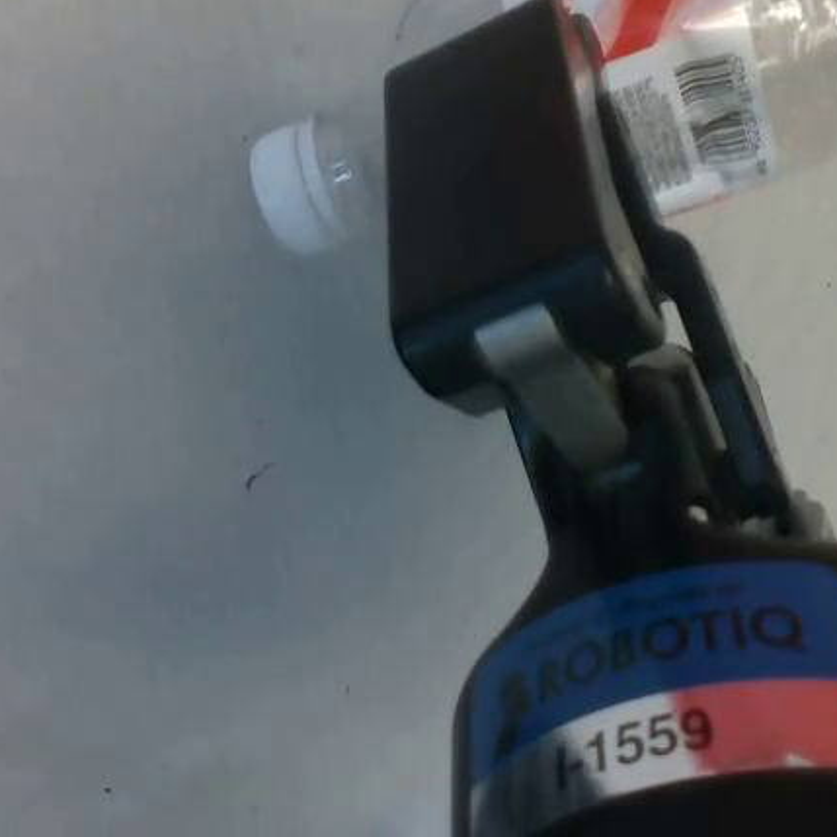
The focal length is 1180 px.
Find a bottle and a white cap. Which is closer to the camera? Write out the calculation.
Bottle: at (787, 38), depth ~ 24.5 cm
White cap: at (305, 221), depth ~ 28.8 cm
Compare the depths: 24.5 < 28.8
Answer: bottle
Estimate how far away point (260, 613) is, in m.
0.45
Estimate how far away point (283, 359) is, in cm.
37.1
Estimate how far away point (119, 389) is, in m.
0.38
